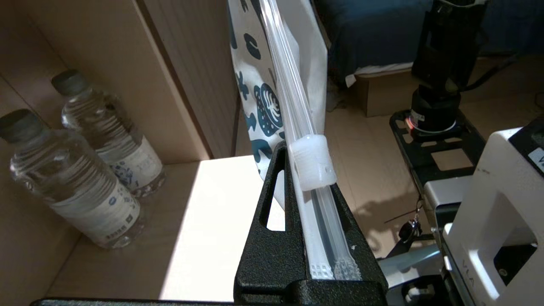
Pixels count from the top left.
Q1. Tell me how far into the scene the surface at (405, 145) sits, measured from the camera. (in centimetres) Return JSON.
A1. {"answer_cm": 57.6}

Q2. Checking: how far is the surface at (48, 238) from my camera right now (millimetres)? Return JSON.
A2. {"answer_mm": 334}

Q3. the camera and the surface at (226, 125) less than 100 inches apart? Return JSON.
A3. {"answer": true}

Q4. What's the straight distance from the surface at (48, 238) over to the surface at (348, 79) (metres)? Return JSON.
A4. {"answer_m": 1.298}

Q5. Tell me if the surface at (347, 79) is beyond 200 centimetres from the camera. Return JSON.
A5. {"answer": false}

